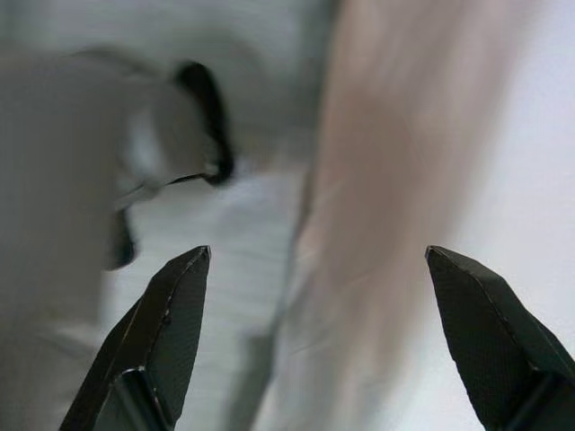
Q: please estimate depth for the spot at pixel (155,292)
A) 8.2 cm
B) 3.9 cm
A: A
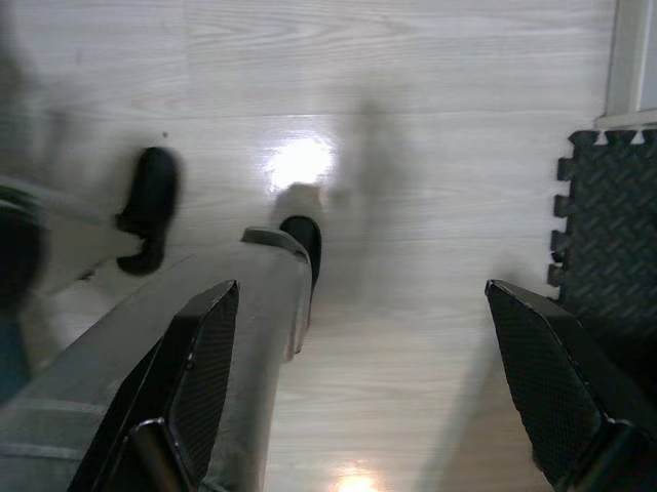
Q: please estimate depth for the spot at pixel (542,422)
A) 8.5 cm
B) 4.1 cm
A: A
